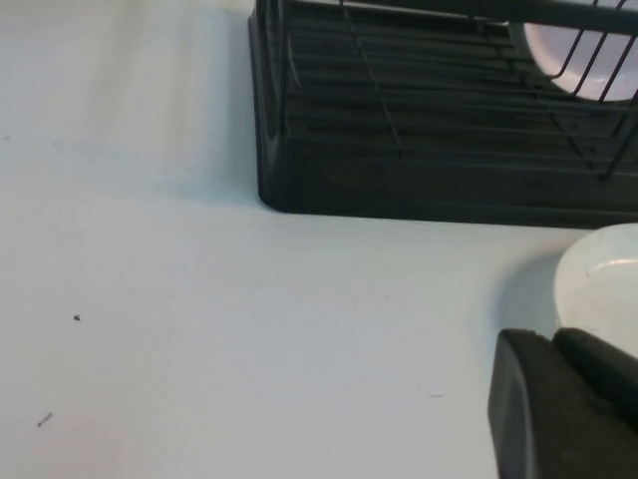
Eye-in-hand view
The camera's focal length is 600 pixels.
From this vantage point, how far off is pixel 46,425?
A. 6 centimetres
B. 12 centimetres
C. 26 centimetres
C. 26 centimetres
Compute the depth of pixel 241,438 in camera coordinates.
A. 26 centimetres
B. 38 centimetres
A. 26 centimetres
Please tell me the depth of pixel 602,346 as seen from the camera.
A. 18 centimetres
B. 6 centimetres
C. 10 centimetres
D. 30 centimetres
C. 10 centimetres
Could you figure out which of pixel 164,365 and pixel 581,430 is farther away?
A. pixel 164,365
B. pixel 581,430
A. pixel 164,365
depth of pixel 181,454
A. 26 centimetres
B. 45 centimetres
A. 26 centimetres
